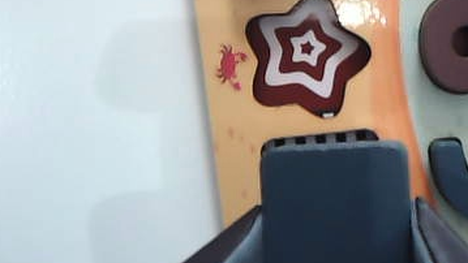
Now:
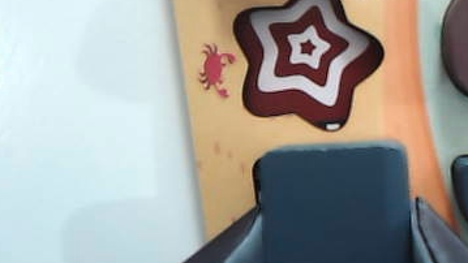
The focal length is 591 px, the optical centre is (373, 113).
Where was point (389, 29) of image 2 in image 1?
[375, 32]
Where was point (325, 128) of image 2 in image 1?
[321, 116]
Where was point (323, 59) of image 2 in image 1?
[320, 58]
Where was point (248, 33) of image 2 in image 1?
[257, 36]
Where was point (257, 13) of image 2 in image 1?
[265, 19]
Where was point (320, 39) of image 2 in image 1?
[317, 41]
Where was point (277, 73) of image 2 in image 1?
[281, 70]
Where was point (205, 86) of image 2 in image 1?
[221, 80]
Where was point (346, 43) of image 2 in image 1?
[339, 44]
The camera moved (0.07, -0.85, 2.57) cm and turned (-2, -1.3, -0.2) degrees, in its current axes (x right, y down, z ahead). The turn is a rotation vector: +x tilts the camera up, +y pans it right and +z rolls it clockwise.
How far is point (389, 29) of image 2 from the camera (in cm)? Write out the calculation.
In image 1: (375, 32)
Lens distortion: small
Corrected for the turn = (375, 32) rotated by (2, 1.3, 0.2) degrees = (389, 11)
Shift in y = 11 − 29 = -18 px
Pixels from centre = 11 − 113 = -102 px
Depth = (focal length × move down − pixels from centre × move ahead) / shift = (591 × (-0.85) − (-102) × 2.57) / (-18) = (-502.35 − (-262.14)) / (-18) = -240.21 / (-18) = 13.3 cm
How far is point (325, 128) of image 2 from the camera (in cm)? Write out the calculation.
In image 1: (321, 116)
Lens distortion: small
Corrected for the turn = (321, 116) rotated by (2, 1.3, 0.2) degrees = (334, 95)
Shift in y = 95 − 128 = -33 px
Pixels from centre = 95 − 113 = -18 px
Depth = (focal length × move down − pixels from centre × move ahead) / shift = (591 × (-0.85) − (-18) × 2.57) / (-33) = (-502.35 − (-46.26)) / (-33) = -456.09 / (-33) = 13.8 cm
